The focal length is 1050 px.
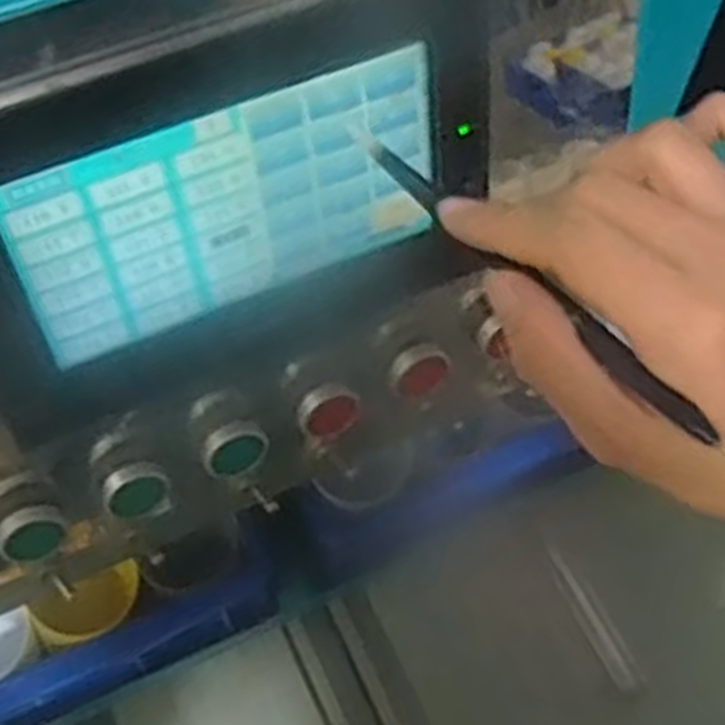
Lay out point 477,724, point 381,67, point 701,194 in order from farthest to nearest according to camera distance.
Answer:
point 477,724
point 381,67
point 701,194

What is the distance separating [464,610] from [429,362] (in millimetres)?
317

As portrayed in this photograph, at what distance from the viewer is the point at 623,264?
278 millimetres

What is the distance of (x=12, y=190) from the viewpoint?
0.323 m

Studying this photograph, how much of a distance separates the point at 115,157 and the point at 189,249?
0.165 feet

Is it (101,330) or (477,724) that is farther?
(477,724)

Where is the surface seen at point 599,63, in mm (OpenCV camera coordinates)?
(91, -115, 399)

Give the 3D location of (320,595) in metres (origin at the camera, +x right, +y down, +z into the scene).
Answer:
(-0.028, 0.153, 0.693)

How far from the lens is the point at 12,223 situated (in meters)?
0.330

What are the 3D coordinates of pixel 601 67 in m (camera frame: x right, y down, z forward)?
(0.092, -0.113, 0.400)

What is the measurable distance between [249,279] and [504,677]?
0.420 m

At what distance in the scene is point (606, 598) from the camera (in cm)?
72.3

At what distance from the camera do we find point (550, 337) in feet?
0.963

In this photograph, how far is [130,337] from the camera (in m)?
0.384

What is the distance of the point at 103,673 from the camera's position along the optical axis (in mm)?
625

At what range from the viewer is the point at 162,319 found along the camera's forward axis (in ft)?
1.263

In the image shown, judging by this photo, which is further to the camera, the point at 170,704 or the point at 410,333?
the point at 170,704

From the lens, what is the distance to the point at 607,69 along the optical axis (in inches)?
15.76

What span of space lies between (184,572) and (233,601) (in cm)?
4.4

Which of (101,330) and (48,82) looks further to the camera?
(101,330)

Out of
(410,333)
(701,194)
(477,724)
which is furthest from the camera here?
(477,724)

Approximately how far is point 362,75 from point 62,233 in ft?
0.375
